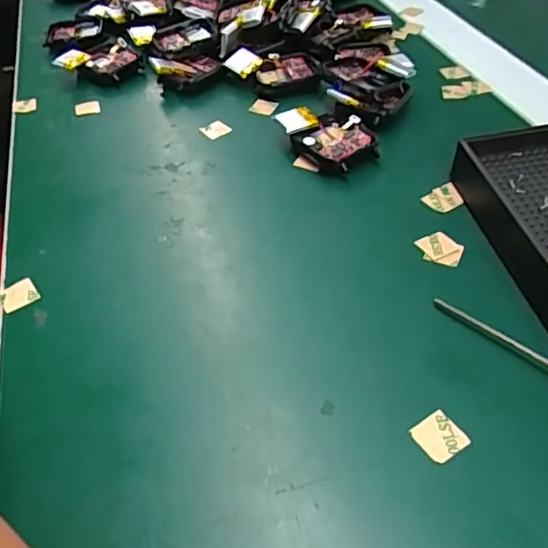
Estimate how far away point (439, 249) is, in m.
0.25
